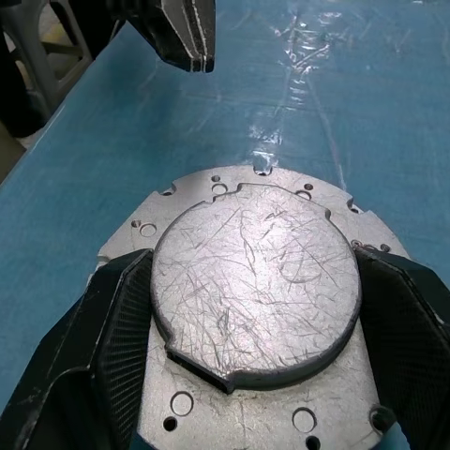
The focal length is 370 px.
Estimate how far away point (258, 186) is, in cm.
10.9
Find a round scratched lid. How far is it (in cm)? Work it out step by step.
Position in the image: (256, 276)
Opposite edges: (157, 326), (351, 250)
Size in the image = √((351 - 157)² + (326 - 250)²) = 208 px
Physical size ≈ 5.1 cm
Distance from the camera = focal length · physical size / size in the image = 370 · 5.1 / 208 = 9.1 cm
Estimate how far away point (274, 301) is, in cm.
8.6
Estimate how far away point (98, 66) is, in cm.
24.7
